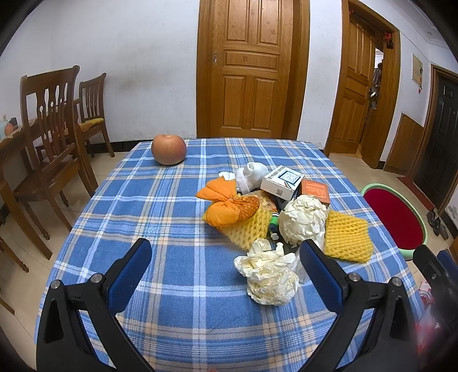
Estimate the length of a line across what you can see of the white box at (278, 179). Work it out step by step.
Real size ~ 4.9 cm
Edges: (266, 174), (296, 188)
Size in pixels = sqrt((296 - 266)**2 + (188 - 174)**2) = 33 px
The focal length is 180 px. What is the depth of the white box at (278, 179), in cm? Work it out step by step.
Distance from the camera = focal length * real size / size in pixels = 180 * 4.9 / 33 = 26.7 cm
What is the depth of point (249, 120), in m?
1.737
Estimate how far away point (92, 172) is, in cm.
110.3
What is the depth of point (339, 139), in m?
1.865
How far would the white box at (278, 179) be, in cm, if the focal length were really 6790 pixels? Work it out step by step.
Distance from the camera = focal length * real size / size in pixels = 6790 * 4.9 / 33 = 1008.2 cm
